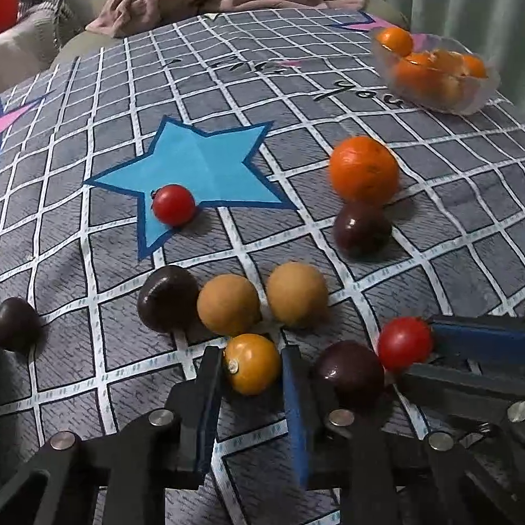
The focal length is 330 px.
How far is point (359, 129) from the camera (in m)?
0.207
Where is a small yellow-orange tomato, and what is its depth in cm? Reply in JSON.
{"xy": [252, 365], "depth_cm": 11.0}
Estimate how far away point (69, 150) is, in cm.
22.1
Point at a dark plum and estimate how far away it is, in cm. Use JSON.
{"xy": [350, 373], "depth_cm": 10.6}
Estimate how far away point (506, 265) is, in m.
0.143
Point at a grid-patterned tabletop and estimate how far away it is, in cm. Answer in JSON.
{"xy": [461, 228], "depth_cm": 15.7}
